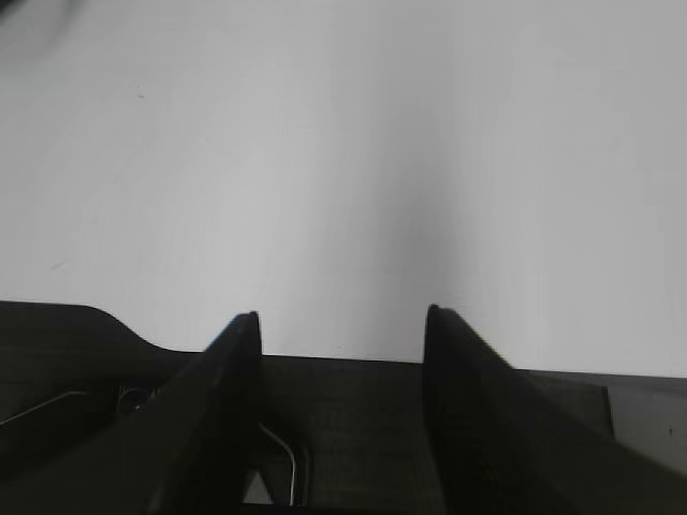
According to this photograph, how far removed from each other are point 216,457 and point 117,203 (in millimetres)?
296

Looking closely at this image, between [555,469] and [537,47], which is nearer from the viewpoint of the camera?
[555,469]

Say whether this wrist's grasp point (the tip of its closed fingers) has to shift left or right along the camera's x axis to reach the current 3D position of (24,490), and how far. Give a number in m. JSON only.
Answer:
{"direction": "left", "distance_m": 0.035}

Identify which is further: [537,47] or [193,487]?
[537,47]

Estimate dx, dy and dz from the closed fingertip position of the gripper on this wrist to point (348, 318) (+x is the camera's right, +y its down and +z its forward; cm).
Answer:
(0.3, 2.5, 21.2)

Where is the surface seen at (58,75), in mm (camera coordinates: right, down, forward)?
(-194, -110, 359)

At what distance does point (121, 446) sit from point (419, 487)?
0.891 m

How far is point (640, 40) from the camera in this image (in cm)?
36.6

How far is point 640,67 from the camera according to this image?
1.190ft

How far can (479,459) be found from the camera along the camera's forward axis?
8.3 centimetres

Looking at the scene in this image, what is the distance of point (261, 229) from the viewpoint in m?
0.343

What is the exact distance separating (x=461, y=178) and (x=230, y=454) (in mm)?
284

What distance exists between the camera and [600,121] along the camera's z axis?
1.170 ft

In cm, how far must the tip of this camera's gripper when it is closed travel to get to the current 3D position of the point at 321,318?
21.3

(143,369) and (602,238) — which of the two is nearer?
(602,238)

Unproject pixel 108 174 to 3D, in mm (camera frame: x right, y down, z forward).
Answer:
(-155, -42, 348)

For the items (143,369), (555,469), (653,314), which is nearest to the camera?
(555,469)

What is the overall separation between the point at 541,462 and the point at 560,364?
289 millimetres

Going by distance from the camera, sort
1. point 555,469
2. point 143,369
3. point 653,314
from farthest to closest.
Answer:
point 143,369 → point 653,314 → point 555,469

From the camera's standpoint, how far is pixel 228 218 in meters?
0.344

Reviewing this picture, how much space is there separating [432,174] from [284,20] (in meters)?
0.149

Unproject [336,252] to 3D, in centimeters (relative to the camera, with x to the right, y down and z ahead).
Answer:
(-0.6, 0.9, 34.1)

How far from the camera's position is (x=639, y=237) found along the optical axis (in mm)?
343

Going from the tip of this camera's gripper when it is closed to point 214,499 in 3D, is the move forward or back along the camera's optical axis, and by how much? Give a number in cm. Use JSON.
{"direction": "back", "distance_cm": 3.8}

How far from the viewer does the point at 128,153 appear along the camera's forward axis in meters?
0.351

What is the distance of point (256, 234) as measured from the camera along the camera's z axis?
342 millimetres

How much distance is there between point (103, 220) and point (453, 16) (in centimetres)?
27.3
